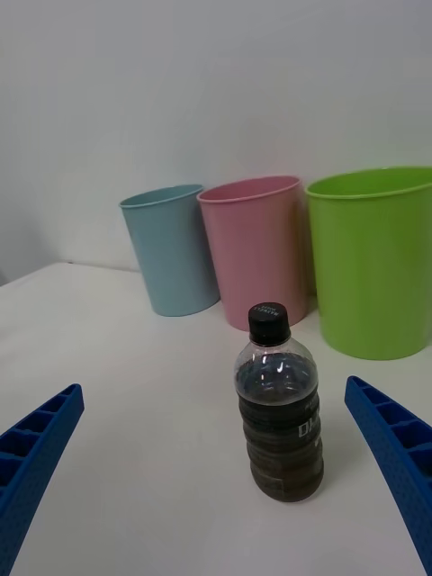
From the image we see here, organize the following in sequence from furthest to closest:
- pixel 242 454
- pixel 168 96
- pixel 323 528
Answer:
pixel 168 96
pixel 242 454
pixel 323 528

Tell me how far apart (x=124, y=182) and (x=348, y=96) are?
0.522 metres

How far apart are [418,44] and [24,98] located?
0.897 m

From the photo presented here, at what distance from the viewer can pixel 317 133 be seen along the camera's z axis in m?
0.533

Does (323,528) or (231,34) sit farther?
(231,34)

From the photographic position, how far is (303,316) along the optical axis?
598 mm

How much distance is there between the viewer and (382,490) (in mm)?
310

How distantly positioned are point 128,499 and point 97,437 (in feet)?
0.349

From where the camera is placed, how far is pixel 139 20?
616mm

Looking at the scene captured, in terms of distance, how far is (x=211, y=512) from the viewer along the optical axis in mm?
321

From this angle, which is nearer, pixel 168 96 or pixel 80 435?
pixel 80 435

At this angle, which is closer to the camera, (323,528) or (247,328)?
(323,528)

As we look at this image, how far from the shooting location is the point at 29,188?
1085 mm

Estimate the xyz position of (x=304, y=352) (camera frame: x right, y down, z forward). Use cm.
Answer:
(7.3, 4.9, 28.1)

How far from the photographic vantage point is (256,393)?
0.895 ft

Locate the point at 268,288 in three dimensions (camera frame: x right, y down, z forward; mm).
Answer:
(86, -4, 545)

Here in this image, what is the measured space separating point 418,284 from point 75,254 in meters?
0.969

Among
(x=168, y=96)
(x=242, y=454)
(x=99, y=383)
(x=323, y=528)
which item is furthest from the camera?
(x=168, y=96)

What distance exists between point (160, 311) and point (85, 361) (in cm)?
17.0

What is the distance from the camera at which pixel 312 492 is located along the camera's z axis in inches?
12.44

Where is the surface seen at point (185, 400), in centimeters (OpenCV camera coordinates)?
(-3.5, 14.5, 46.5)

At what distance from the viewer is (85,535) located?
323 millimetres

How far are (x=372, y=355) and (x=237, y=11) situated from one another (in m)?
0.534
